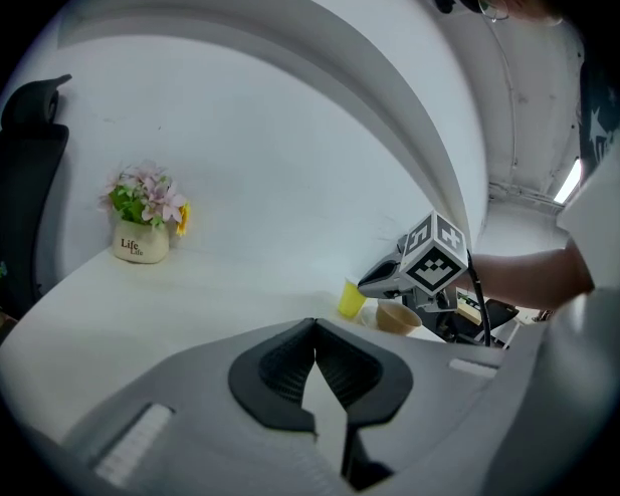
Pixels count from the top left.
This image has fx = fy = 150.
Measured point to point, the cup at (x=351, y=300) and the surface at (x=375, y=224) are 44.0 centimetres apart.
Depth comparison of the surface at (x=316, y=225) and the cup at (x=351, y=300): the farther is the surface at (x=316, y=225).
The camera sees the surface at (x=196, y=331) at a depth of 16.0 centimetres.
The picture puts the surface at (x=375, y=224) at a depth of 63.6 centimetres.
